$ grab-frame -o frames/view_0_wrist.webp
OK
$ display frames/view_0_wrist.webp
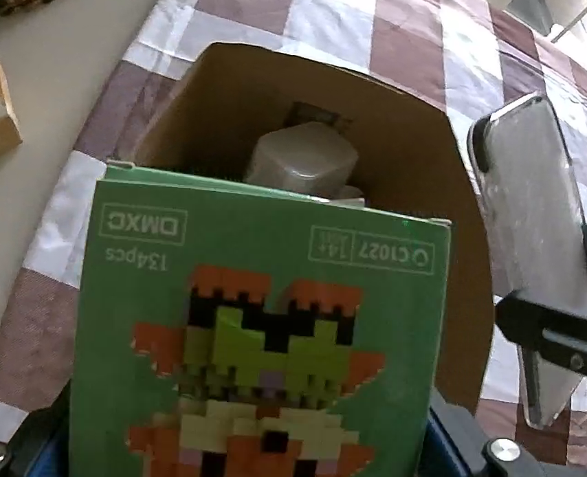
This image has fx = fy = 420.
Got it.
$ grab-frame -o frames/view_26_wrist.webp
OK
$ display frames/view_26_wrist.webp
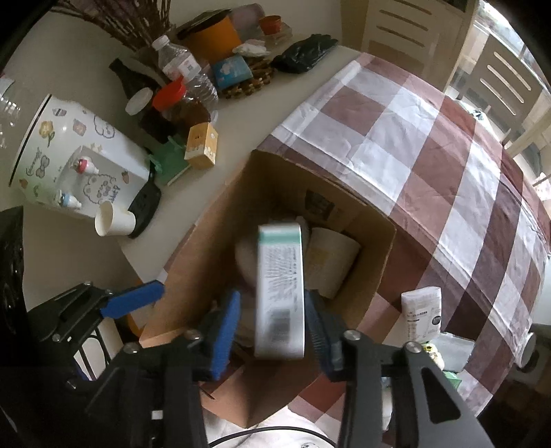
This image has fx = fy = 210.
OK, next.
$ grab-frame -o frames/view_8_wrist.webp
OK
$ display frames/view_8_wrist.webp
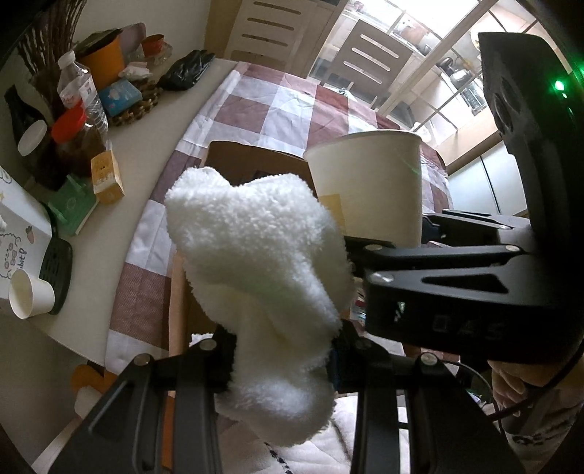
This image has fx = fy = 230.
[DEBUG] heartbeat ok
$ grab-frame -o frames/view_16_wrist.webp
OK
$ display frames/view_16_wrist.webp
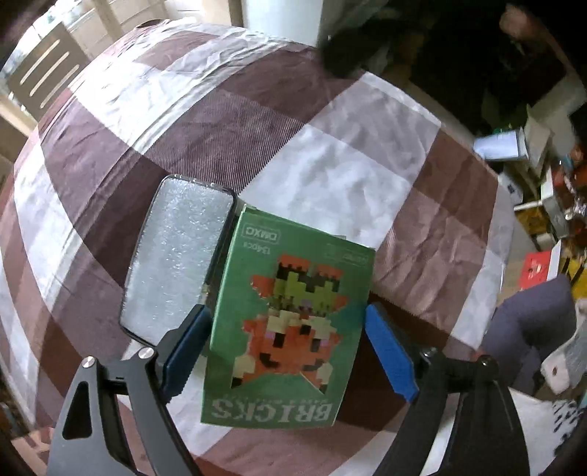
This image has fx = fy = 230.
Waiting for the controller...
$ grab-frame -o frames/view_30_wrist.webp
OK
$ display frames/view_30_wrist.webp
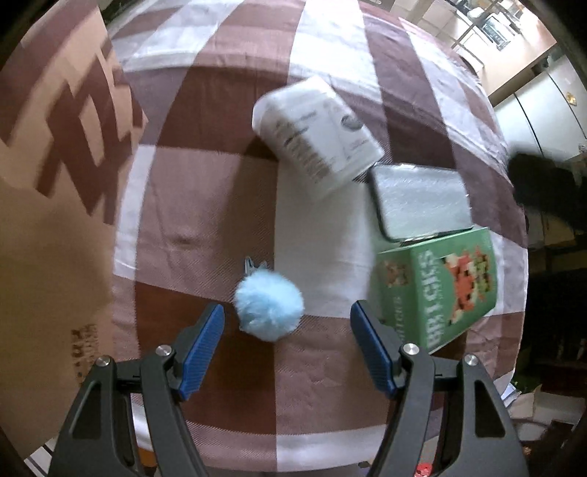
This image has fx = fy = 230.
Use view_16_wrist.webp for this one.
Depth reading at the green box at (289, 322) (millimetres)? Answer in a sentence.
The green box at (289, 322) sits 106 millimeters from the camera.
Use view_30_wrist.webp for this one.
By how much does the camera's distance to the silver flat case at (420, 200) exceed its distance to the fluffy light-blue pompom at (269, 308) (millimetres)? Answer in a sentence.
The additional distance from the camera to the silver flat case at (420, 200), beyond the fluffy light-blue pompom at (269, 308), is 55 millimeters.
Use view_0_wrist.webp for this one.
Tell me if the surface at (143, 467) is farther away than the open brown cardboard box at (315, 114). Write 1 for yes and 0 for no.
0
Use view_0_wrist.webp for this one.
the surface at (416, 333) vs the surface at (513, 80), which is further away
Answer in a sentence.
Of the surface at (416, 333) and the surface at (513, 80), the more distant from the viewpoint is the surface at (513, 80).
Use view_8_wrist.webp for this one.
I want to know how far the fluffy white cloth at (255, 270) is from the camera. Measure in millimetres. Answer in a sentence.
Measured from the camera, the fluffy white cloth at (255, 270) is 71 millimeters away.
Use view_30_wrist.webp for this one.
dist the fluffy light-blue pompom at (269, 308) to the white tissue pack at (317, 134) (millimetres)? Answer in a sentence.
From the fluffy light-blue pompom at (269, 308) to the white tissue pack at (317, 134) it is 108 millimeters.
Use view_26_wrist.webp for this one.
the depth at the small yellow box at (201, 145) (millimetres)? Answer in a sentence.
The camera is separated from the small yellow box at (201, 145) by 346 millimeters.
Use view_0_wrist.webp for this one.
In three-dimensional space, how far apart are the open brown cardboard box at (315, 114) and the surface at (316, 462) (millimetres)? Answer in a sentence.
The distance separating the open brown cardboard box at (315, 114) and the surface at (316, 462) is roughly 213 millimeters.
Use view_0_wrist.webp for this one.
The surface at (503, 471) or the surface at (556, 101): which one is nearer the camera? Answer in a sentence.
Of the surface at (556, 101) and the surface at (503, 471), the one nearer the lens is the surface at (503, 471).
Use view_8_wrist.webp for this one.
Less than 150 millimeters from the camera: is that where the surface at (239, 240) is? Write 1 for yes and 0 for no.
1
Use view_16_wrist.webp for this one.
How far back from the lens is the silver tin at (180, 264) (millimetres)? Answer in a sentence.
The silver tin at (180, 264) sits 147 millimeters from the camera.
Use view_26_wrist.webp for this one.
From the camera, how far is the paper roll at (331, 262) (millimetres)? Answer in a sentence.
The paper roll at (331, 262) lies at roughly 259 millimeters from the camera.
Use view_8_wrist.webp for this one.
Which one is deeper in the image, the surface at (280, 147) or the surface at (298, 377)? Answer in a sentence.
When the surface at (298, 377) and the surface at (280, 147) are compared by camera distance, the farther is the surface at (280, 147).
